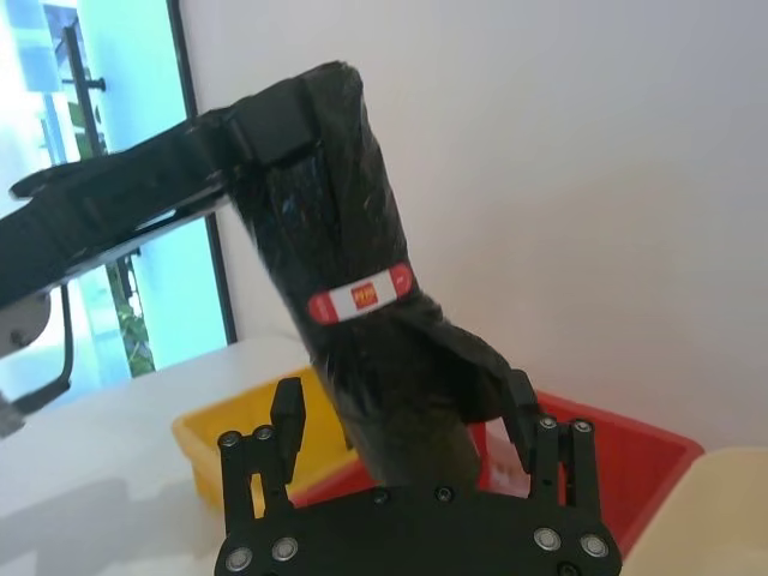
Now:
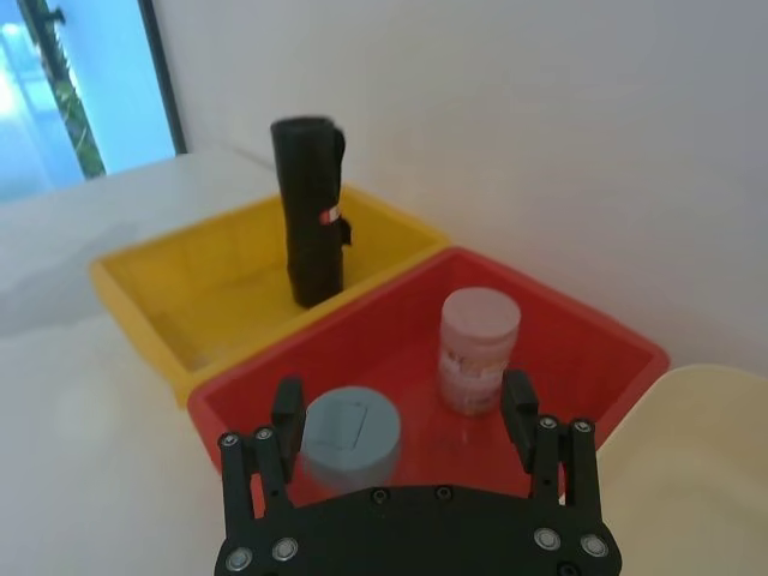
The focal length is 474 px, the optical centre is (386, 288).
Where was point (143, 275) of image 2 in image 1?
[215, 432]
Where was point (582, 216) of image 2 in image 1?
[594, 344]
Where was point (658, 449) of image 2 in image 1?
[724, 550]
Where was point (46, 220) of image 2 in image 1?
[121, 404]
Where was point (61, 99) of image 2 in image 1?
[122, 318]
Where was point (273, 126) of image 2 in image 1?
hidden
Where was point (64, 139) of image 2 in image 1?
[119, 353]
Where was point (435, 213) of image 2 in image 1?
hidden
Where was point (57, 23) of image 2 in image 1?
[133, 258]
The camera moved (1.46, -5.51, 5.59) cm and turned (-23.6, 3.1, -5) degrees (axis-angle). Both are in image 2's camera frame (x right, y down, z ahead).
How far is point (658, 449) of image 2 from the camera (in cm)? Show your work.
Match in image 1: (724, 550)
Lens distortion: small
Corrected for the turn = (724, 550) rotated by (23.6, -3.1, 5) degrees = (635, 350)
Disparity in y = 350 − 449 = -99 px
Pixels from centre = 350 − 288 = 62 px
Depth = (focal length × move down − pixels from centre × move ahead) / disparity = (474 × (-5.51) − 62 × 5.59) / (-99) = (-2611.74 − 346.58) / (-99) = -2958.32 / (-99) = 29.9 cm
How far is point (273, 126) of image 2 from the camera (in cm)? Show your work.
Match in image 1: hidden, so can't triangulate
Depth ≈ 34.6 cm
